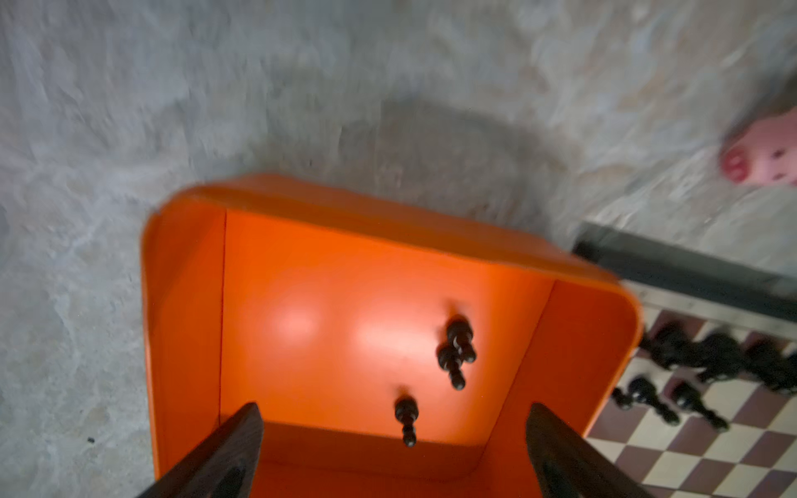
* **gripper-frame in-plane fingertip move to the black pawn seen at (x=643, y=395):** right: 15 centimeters, down: 6 centimeters
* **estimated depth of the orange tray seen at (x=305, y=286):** 16 centimeters
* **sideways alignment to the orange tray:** left: 5 centimeters
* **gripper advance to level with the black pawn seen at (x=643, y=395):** 5 centimeters
